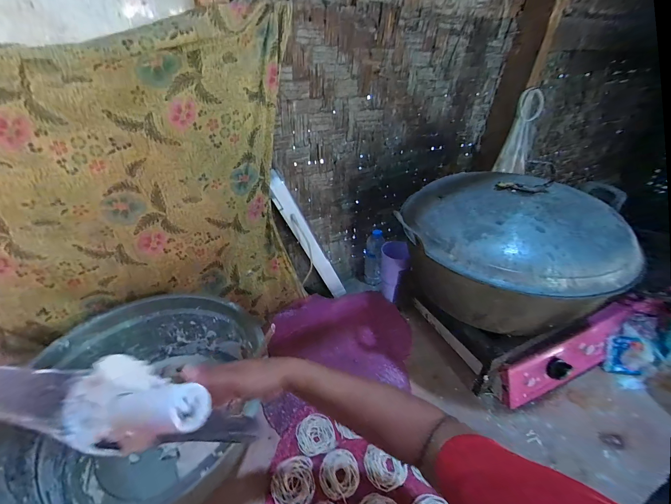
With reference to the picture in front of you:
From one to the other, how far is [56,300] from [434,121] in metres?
1.059

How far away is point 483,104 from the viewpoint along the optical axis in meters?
0.985

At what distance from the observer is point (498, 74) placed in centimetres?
94.6

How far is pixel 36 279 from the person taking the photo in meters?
0.560

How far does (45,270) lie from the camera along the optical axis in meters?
0.557

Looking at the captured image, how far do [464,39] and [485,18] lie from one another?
9.1 cm

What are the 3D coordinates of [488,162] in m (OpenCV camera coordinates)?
(0.543, -0.317, 1.059)

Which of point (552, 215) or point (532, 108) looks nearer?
point (552, 215)

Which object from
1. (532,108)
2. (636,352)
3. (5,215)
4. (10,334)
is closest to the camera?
(5,215)

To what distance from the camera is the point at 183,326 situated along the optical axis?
2.364 feet

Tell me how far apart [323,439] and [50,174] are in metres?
0.673

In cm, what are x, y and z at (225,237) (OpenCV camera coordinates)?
(-25.6, -3.4, 69.6)

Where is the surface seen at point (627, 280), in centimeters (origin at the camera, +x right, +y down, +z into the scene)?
(49.2, 4.7, 50.2)

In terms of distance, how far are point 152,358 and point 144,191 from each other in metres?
0.410

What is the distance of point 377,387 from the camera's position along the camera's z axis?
394 millimetres

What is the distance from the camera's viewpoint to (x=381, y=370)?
2.355ft

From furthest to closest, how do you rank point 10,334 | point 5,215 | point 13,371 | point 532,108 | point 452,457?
point 532,108 > point 10,334 > point 5,215 > point 452,457 > point 13,371

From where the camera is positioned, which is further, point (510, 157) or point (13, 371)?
point (510, 157)

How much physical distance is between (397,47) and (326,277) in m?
0.663

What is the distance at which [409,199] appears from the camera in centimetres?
73.7

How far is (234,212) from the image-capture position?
0.675 meters

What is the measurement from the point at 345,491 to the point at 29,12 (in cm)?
90.7

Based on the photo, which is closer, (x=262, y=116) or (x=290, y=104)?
(x=262, y=116)
